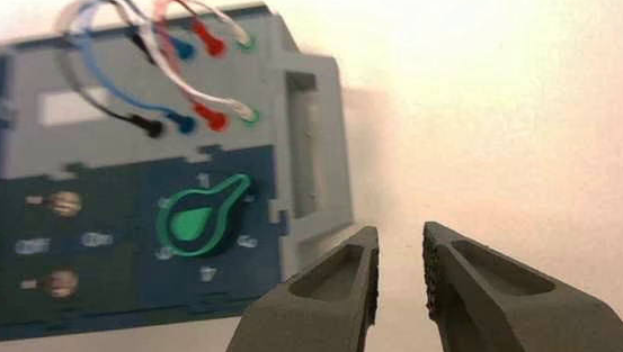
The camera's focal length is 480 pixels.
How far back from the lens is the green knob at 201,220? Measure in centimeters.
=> 30.8
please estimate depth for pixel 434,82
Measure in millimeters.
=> 405
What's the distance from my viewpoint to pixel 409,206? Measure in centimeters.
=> 38.9
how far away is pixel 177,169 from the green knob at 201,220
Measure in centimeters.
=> 5.0
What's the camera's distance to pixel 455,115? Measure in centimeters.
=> 39.5
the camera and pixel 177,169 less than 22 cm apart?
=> No
